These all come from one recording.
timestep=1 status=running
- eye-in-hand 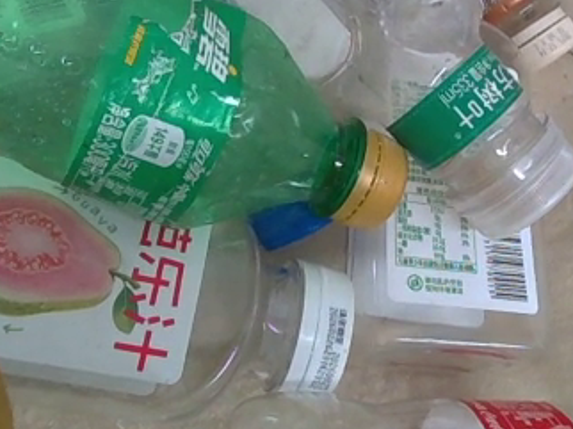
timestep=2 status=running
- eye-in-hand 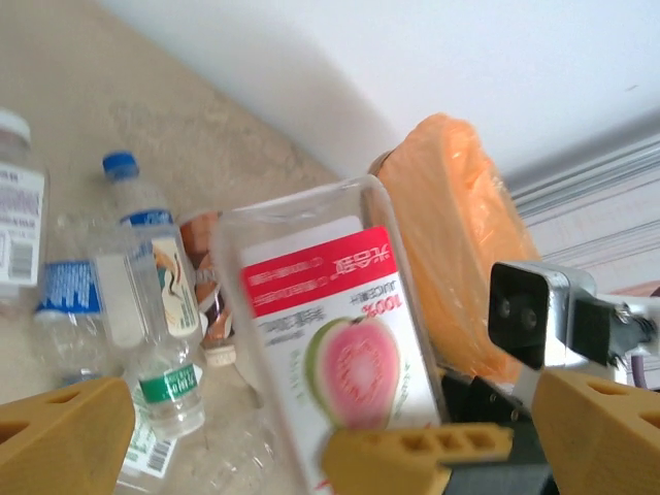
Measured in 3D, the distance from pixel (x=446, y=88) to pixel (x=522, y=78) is 13.0 cm.
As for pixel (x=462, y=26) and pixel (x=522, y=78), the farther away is pixel (x=522, y=78).
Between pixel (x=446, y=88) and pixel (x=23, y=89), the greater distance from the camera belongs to pixel (x=446, y=88).
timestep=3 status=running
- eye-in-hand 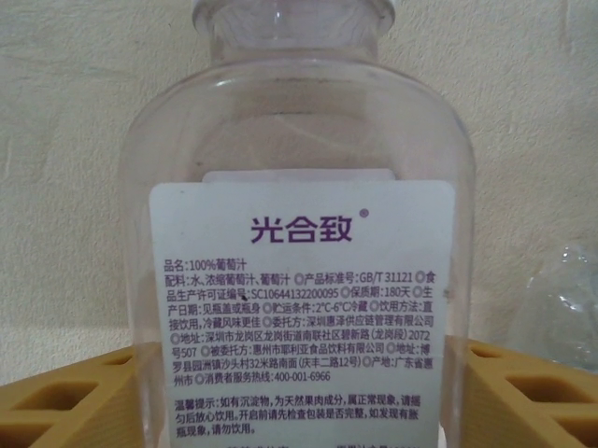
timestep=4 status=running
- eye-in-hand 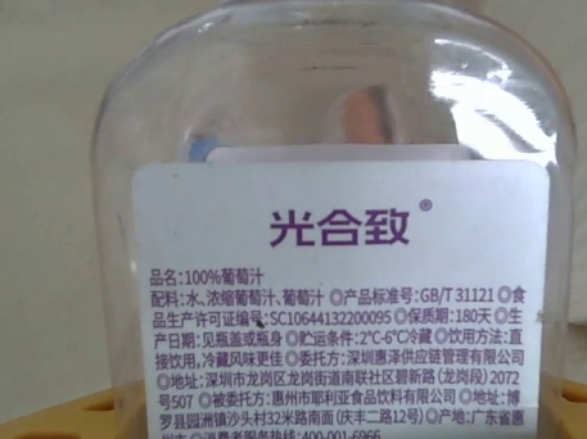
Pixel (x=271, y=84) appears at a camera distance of 6.1 cm.
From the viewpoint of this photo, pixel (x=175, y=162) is 6.2 cm away.
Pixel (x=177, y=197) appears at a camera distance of 6.2 cm.
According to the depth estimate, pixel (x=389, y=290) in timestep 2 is 13.8 cm from the camera.
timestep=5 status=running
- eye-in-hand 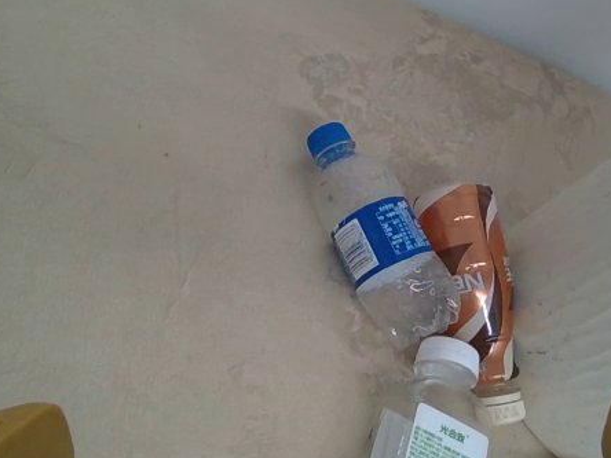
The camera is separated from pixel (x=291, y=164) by 39.1 cm.
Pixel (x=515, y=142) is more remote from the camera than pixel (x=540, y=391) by 17.3 cm.
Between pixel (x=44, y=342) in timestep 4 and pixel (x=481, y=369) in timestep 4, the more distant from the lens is pixel (x=44, y=342) in timestep 4.
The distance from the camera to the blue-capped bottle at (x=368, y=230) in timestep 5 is 33.2 cm.
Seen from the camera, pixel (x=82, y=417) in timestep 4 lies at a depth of 7.9 cm.
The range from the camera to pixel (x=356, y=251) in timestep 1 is 22.9 cm.
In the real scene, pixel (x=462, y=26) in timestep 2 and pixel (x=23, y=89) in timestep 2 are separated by 55.6 cm, point to point.
